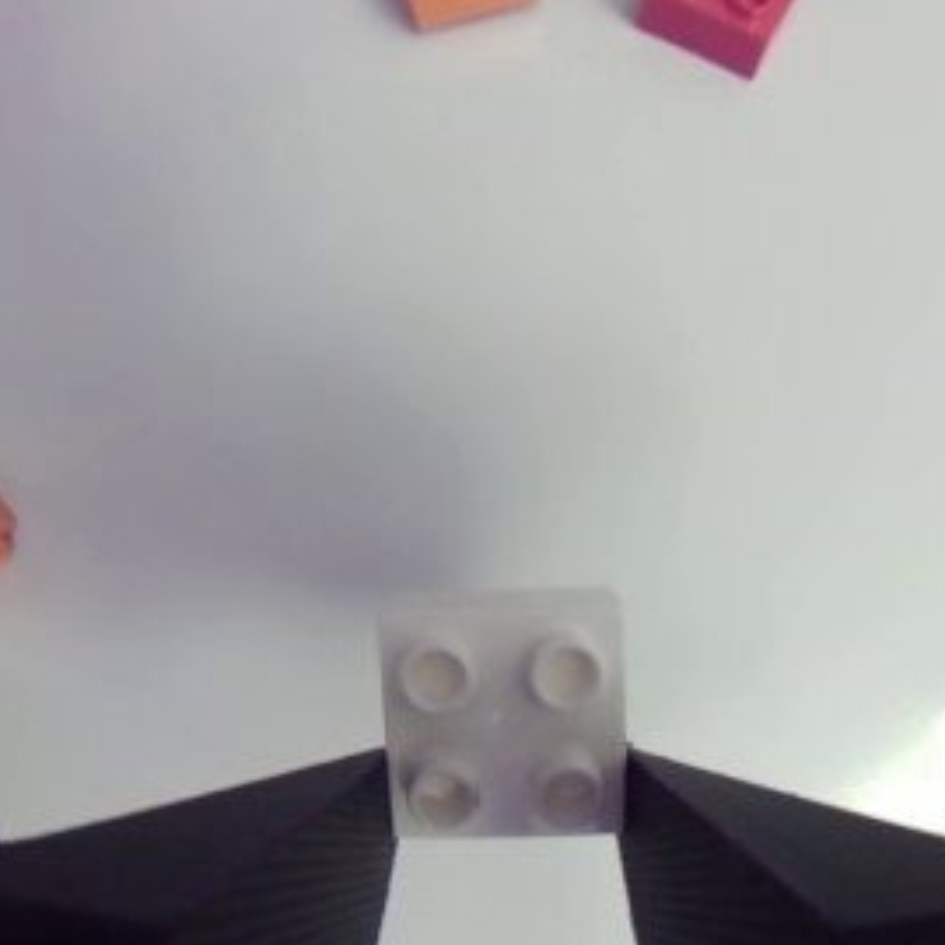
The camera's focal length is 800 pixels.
I want to know how far the white brick is from the camera. In meters, please. -> about 0.10 metres
Hey, how wide's the white brick, in meters? -> about 0.03 metres
